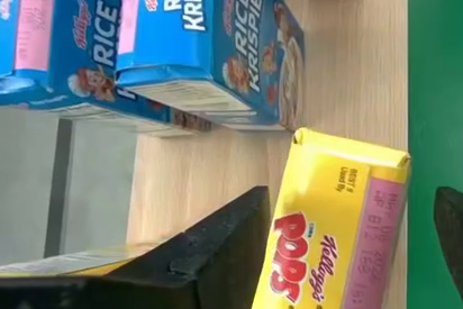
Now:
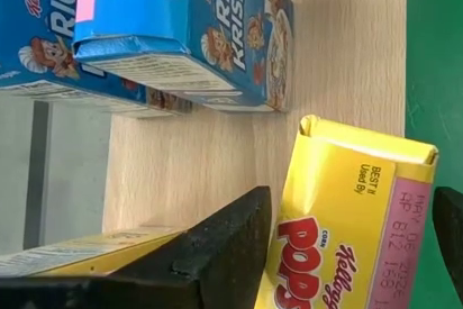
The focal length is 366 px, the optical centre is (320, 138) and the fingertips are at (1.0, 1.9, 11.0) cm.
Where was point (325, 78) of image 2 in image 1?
[333, 99]
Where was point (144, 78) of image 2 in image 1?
[171, 100]
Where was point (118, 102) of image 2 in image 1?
[145, 122]
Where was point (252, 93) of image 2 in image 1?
[266, 113]
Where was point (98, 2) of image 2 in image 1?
[137, 38]
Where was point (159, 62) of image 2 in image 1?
[185, 86]
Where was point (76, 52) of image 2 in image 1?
[118, 79]
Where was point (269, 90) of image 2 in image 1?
[281, 110]
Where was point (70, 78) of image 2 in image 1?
[107, 101]
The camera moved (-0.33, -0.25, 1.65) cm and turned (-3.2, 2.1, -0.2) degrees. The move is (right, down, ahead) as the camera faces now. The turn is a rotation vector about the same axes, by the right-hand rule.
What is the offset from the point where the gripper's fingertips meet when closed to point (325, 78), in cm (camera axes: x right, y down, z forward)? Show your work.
Match in image 1: (333, 99)
Lens distortion: small
With the camera's turn undone = (333, 99) rotated by (3.2, -2.1, 0.2) degrees = (320, 78)
Disparity in x = 320 - 325 = -5 px, too small to triangulate
Depth by eye ≈ 22.3 cm
Right of the camera = (x - centre x) · depth / focal length = (325 - 320) · 22.3 / 366 = 0.3 cm
Down from the camera = (y - centre y) · depth / focal length = (78 - 138) · 22.3 / 366 = -3.7 cm
From the fingertips = (right, down, depth) - fingertips = (0.3, -3.7, 22.3) - (1.0, 1.9, 11.0) = (-0.7, -5.6, 11.3) cm
Between the fingers? no
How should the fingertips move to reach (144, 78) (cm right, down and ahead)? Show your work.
Match in image 1: (171, 100)
Lens distortion: small, but the parallax is too slight for a reliable depth
Depth by eye ≈ 14.0 cm
Right of the camera = (x - centre x) · depth / focal length = (144 - 320) · 14.0 / 366 = -6.7 cm
Down from the camera = (y - centre y) · depth / focal length = (78 - 138) · 14.0 / 366 = -2.3 cm
From the fingertips = (right, down, depth) - fingertips = (-6.7, -2.3, 14.0) - (1.0, 1.9, 11.0) = (-7.7, -4.2, 3.0) cm
Between the fingers? no
